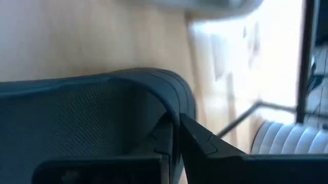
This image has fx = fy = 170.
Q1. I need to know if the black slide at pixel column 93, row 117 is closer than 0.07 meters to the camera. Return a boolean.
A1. false

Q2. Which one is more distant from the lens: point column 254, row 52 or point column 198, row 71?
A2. point column 254, row 52

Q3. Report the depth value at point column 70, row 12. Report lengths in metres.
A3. 0.127 meters

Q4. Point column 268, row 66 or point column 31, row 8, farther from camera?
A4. point column 268, row 66

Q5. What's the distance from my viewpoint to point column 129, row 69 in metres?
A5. 0.163 meters

